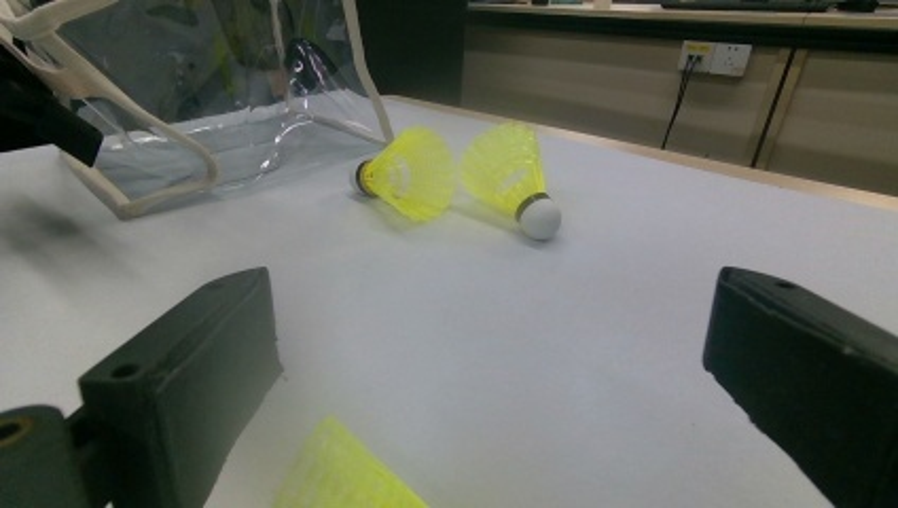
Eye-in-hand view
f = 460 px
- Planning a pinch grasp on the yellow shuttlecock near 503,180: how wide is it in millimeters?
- 47 mm
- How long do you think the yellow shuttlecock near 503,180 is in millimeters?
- 73 mm
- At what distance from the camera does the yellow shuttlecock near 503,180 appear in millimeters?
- 308 mm
